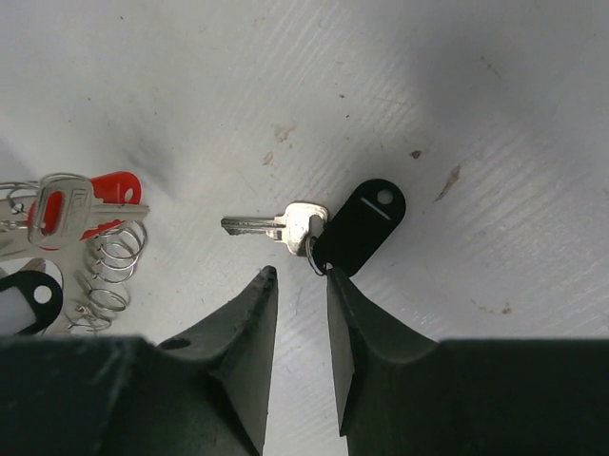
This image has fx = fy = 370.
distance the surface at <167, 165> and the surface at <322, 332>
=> 0.108 m
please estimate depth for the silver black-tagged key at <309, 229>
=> 0.161 m
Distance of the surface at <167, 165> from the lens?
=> 0.175 m
